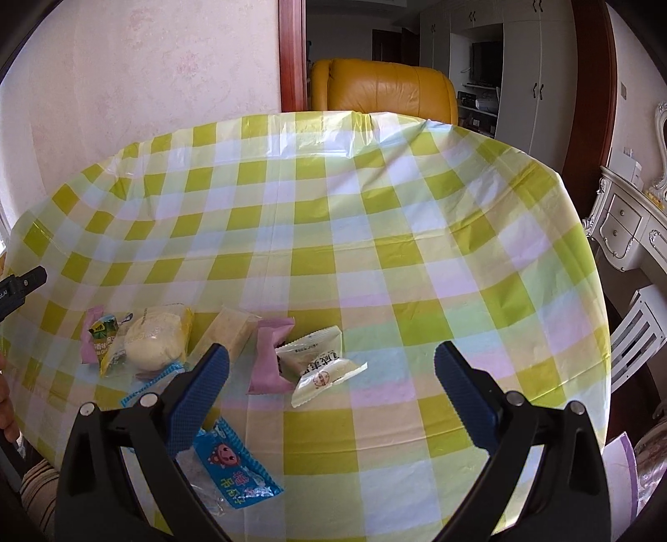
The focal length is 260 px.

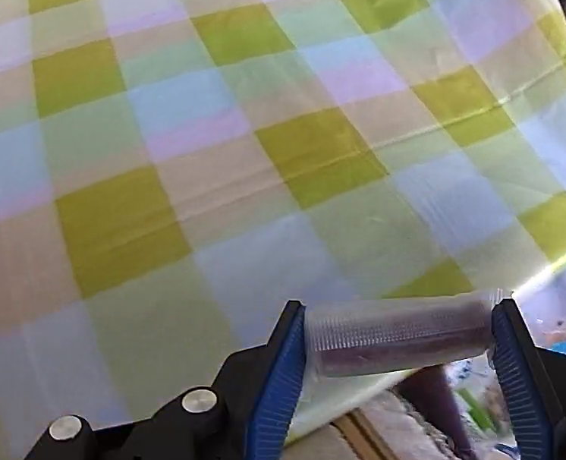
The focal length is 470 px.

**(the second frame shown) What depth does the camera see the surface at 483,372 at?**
0.315 m.

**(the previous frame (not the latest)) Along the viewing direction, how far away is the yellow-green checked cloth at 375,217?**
It's 0.373 m away.

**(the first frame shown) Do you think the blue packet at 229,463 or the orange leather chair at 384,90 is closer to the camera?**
The blue packet is in front.

